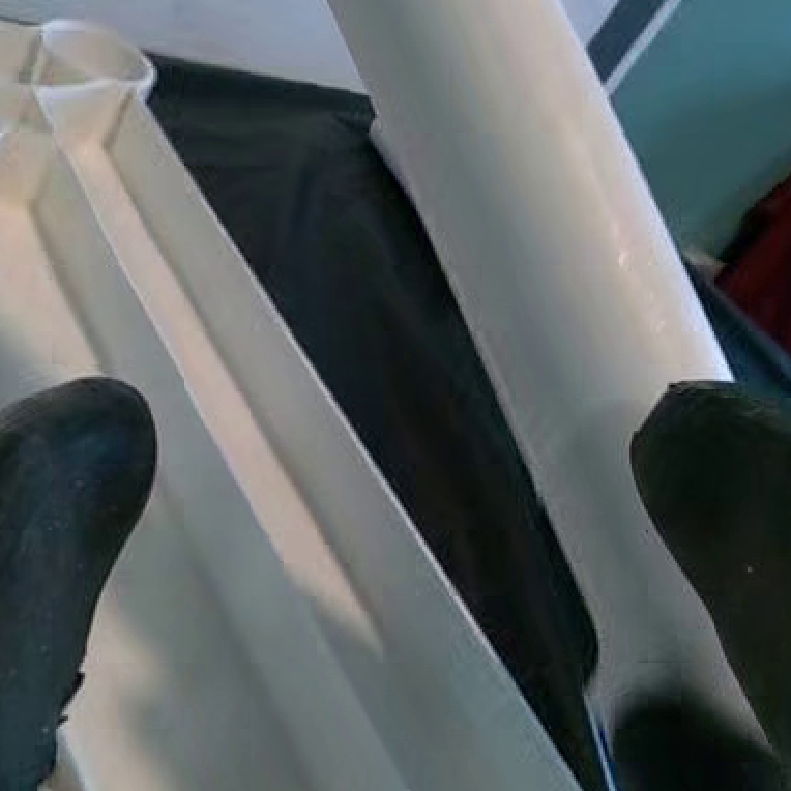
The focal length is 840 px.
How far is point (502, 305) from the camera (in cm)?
12.6
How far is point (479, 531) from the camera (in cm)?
30.8
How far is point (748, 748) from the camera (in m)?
0.091
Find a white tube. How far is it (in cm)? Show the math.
Position in the image: (526, 183)
Opposite edges: (466, 318), (670, 238)
Size in pixels = sqrt((670 - 466)^2 + (318 - 238)^2) = 219 px
True size ≈ 3.3 cm
Distance = focal length * true size / size in pixels = 840 * 3.3 / 219 = 12.7 cm
